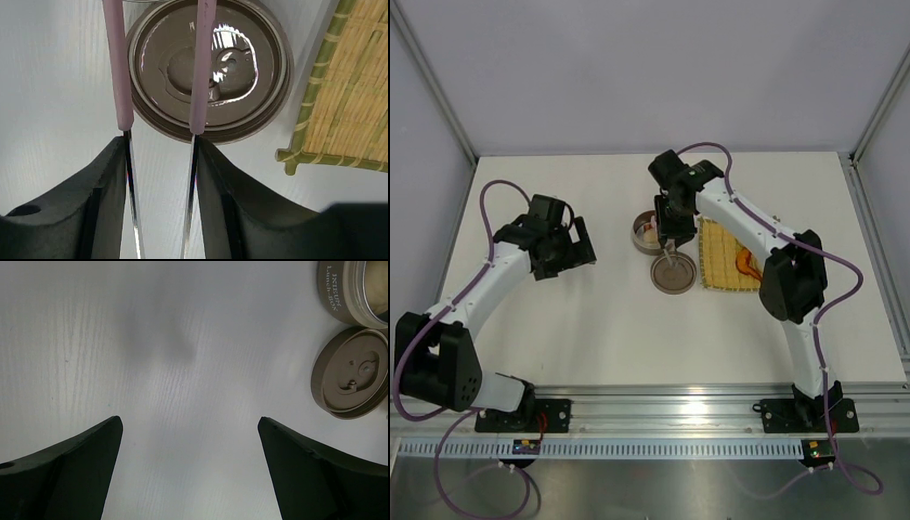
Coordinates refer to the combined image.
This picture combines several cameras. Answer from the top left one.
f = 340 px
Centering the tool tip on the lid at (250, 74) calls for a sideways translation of 61mm right.
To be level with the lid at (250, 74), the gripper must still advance 86mm.
